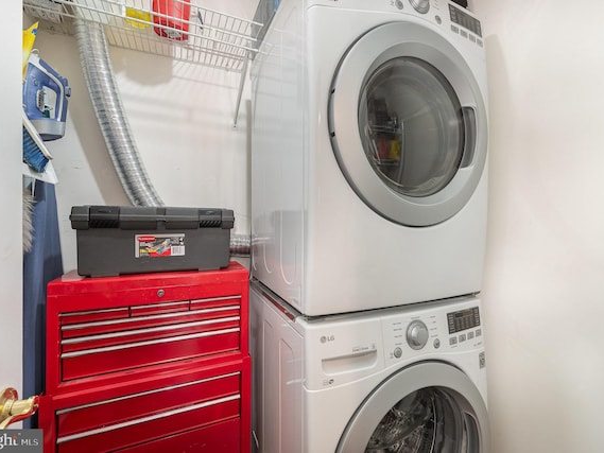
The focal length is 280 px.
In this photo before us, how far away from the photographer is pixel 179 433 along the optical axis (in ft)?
2.83

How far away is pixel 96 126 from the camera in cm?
119

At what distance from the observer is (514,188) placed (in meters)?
1.00

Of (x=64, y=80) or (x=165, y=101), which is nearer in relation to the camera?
(x=64, y=80)

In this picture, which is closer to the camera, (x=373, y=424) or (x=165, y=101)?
(x=373, y=424)

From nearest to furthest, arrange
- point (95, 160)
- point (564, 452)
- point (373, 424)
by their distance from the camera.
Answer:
point (373, 424), point (564, 452), point (95, 160)

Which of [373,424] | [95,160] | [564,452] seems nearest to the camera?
[373,424]

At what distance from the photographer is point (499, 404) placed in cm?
105

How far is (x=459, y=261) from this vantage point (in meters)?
0.89

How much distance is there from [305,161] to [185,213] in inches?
18.0

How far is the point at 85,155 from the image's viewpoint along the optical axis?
1185mm

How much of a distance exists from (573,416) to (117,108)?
6.07 ft

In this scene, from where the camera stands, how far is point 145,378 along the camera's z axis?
0.82 meters

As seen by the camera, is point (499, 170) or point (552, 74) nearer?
point (552, 74)

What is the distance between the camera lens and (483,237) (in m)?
0.93

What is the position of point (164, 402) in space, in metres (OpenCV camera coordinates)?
(-0.40, 0.52, 0.85)

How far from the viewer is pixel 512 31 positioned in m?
1.00

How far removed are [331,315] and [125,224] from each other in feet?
2.18

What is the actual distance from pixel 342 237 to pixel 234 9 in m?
1.33

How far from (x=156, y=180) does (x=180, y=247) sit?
1.69 feet

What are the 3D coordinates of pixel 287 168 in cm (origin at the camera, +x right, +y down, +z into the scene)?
(-4, -17, 84)

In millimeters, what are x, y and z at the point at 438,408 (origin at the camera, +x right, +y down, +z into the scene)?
(465, 618, 949)

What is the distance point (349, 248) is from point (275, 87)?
1.95 feet
